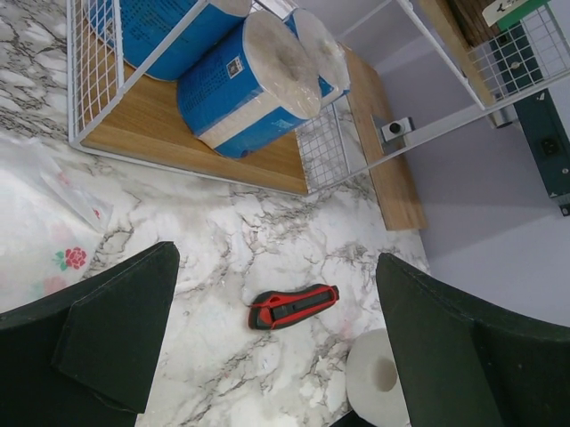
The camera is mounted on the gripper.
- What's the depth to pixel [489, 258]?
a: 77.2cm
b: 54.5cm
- a: 77.2cm
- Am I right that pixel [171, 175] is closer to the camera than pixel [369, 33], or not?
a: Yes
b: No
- a: Yes
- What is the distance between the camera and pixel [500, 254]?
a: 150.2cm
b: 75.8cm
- b: 75.8cm
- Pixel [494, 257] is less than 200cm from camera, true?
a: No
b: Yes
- b: Yes
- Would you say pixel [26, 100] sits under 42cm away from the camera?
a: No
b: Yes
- b: Yes
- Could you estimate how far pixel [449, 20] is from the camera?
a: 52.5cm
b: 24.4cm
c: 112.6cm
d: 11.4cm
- b: 24.4cm
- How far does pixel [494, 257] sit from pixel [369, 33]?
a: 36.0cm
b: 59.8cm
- b: 59.8cm
